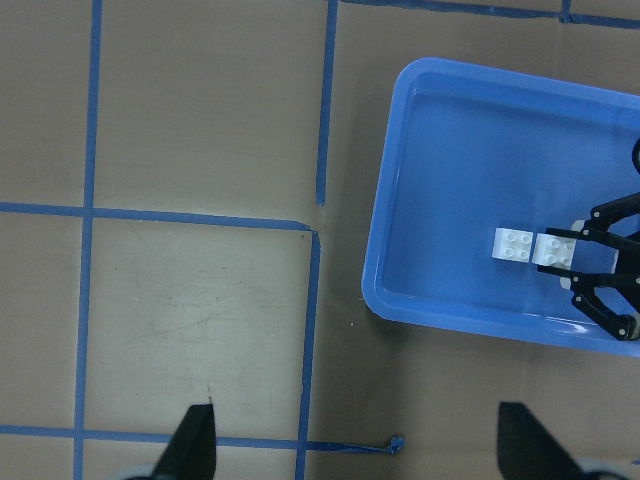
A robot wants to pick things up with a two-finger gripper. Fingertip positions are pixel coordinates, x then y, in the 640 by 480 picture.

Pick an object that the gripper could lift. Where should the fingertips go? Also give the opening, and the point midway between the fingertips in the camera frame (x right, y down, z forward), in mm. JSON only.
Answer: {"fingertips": [[483, 241], [534, 247]], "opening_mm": 56, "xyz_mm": [200, 3, 497]}

